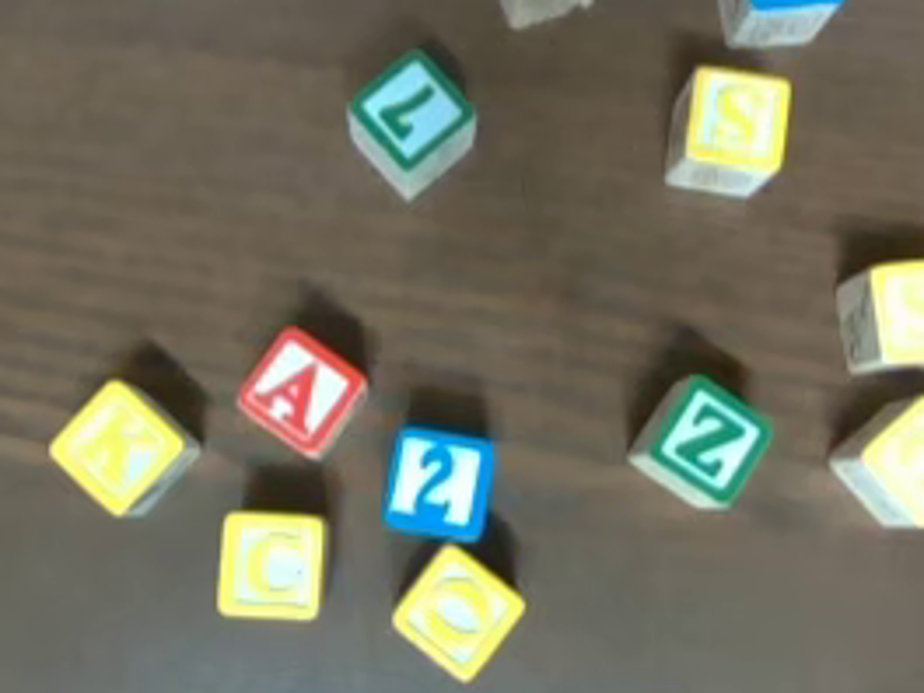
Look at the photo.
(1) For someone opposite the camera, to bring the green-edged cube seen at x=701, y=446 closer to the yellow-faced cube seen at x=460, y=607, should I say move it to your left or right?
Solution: right
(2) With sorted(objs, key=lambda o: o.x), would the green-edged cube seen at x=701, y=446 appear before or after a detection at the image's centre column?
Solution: after
